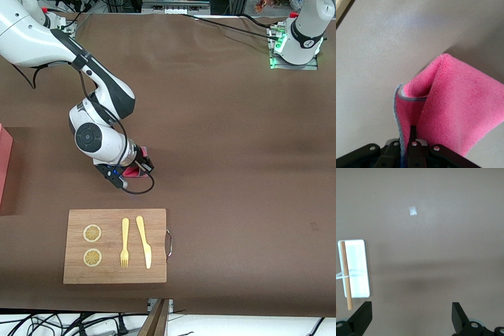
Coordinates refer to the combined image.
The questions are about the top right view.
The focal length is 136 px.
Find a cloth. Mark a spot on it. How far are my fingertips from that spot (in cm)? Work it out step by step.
Where the fingertips would meet: at (409, 133), depth ≈ 16.4 cm
Cloth: at (463, 109), depth ≈ 15.8 cm
Ahead = object depth - fingertip depth = 15.8 - 16.4 = -0.6 cm
Right of the fingertips ≈ 6.3 cm
Down from the fingertips ≈ -3.1 cm
Total distance = sqrt(ahead^2 + right^2 + down^2) = sqrt((-0.6)^2 + 6.3^2 + (-3.1)^2) = 7.0 cm
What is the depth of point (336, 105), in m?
0.225
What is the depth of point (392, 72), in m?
0.186
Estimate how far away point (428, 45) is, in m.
0.165
